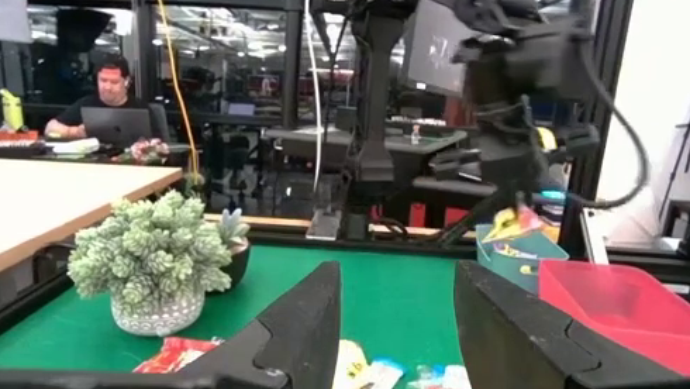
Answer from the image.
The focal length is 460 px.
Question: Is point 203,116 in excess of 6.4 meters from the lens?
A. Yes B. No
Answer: B

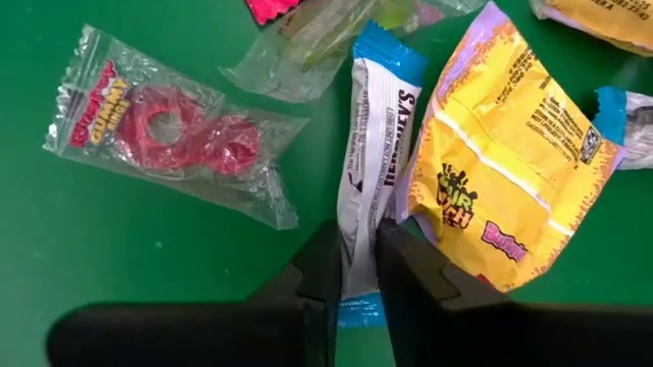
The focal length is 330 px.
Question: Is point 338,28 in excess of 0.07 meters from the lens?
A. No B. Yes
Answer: B

